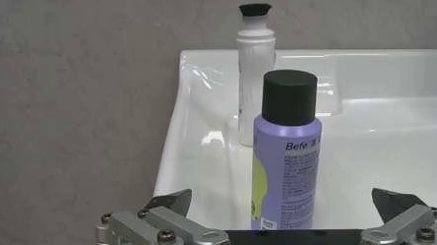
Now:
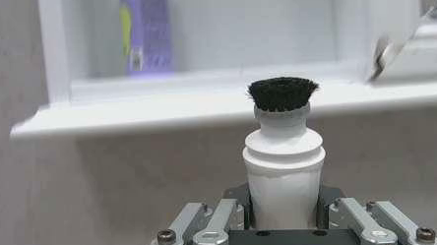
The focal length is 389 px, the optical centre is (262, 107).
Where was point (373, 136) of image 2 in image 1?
out of view
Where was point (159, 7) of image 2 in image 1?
out of view
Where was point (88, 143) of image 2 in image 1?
out of view
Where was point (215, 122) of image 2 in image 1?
out of view
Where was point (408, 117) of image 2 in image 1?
out of view
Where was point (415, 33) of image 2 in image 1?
out of view
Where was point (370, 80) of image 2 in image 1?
out of view
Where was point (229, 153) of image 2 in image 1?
out of view
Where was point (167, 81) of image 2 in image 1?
out of view
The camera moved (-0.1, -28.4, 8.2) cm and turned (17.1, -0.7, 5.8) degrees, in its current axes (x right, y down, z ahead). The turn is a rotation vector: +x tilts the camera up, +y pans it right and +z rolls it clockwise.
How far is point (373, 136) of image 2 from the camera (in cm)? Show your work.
Same point in image 1: out of view, so can't triangulate
Depth by eye ≈ 46.6 cm
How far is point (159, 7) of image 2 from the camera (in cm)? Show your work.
Same point in image 1: out of view, so can't triangulate
Depth by eye ≈ 35.5 cm
